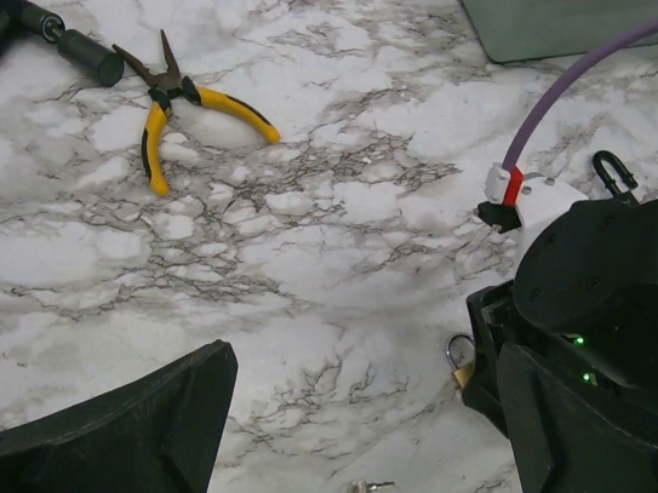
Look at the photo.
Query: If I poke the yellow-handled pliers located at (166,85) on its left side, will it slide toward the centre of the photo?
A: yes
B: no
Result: A
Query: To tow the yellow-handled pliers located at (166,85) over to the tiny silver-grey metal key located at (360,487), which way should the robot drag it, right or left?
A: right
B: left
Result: A
